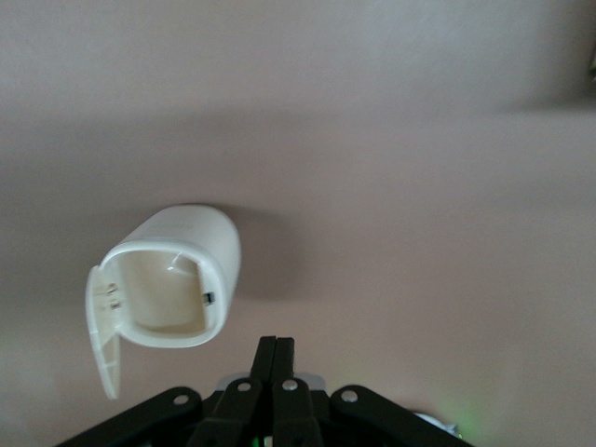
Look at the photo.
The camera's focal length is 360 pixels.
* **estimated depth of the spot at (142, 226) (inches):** 16
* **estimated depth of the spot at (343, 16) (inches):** 15
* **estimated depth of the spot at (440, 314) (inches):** 21
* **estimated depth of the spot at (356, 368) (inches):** 23
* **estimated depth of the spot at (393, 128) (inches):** 17
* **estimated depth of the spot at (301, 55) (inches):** 16
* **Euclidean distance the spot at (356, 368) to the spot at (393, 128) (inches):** 15
